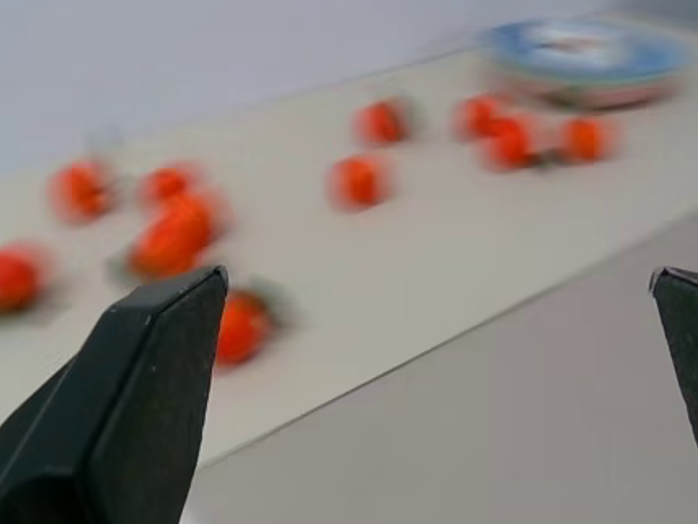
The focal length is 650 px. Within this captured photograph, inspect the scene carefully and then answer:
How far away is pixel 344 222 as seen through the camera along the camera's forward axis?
0.464m

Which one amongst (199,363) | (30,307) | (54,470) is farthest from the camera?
(30,307)

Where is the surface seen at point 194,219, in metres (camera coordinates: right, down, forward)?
(-0.100, -0.028, 0.425)

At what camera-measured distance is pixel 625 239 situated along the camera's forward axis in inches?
16.47

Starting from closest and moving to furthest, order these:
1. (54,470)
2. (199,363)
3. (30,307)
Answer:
(54,470)
(199,363)
(30,307)

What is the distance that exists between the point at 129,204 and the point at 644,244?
381 millimetres

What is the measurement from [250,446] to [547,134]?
39.1 cm

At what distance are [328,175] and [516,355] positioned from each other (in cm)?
24.7

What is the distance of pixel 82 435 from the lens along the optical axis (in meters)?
0.063

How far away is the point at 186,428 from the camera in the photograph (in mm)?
86

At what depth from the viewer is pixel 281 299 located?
1.289 ft

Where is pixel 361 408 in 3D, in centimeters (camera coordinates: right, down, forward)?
(0.6, 7.2, 31.5)

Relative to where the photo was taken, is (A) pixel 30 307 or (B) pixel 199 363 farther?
(A) pixel 30 307

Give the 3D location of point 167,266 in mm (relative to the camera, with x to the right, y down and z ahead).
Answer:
(-109, 3, 393)

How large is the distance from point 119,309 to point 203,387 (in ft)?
0.067

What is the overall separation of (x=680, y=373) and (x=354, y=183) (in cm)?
37.8

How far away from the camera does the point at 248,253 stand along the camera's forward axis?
43.9cm

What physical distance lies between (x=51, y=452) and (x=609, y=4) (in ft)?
3.223

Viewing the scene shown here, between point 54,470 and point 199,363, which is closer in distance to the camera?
point 54,470

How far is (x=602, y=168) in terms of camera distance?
1.656 ft

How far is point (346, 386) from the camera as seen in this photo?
32.8 cm

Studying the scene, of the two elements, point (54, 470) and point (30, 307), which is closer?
point (54, 470)

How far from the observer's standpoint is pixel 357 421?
308 mm
